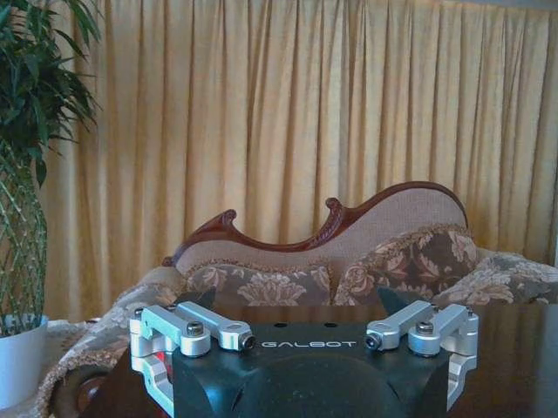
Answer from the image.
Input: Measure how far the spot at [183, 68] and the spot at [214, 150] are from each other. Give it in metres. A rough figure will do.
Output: 0.6 meters.
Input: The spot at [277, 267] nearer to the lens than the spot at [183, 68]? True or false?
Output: True.
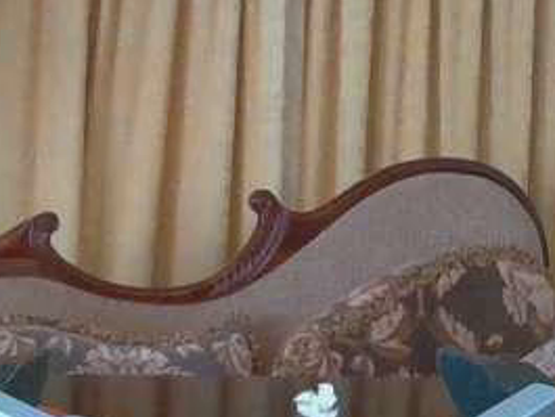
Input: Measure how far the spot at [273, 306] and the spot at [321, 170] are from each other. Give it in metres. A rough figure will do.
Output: 0.8 meters.
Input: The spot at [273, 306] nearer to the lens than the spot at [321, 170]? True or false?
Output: True.
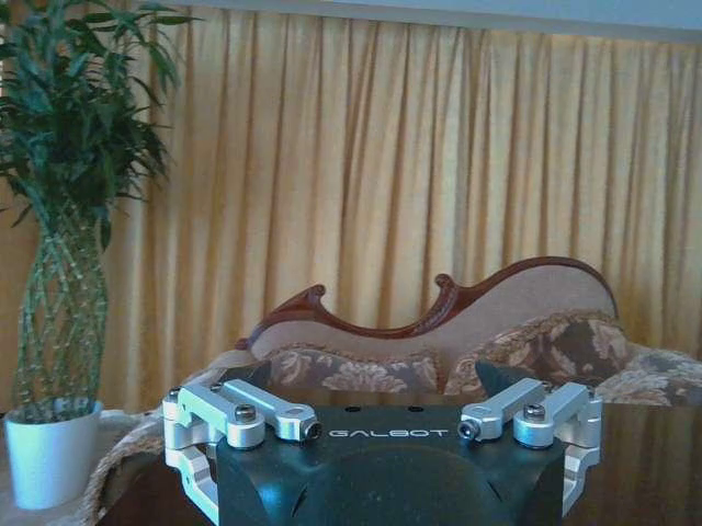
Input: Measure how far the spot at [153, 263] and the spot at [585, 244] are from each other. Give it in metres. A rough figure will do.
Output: 2.5 meters.
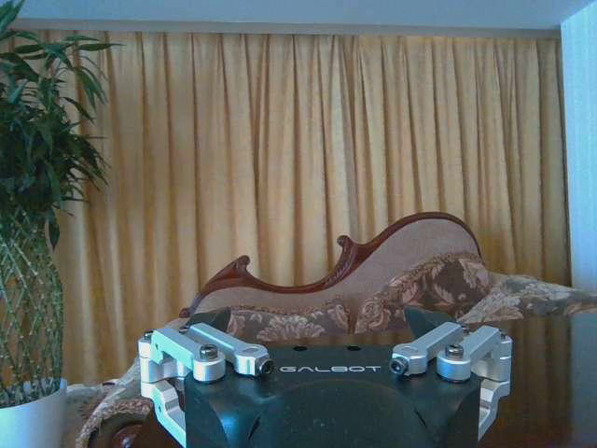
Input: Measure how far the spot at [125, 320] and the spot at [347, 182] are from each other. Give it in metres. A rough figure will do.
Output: 1.7 meters.
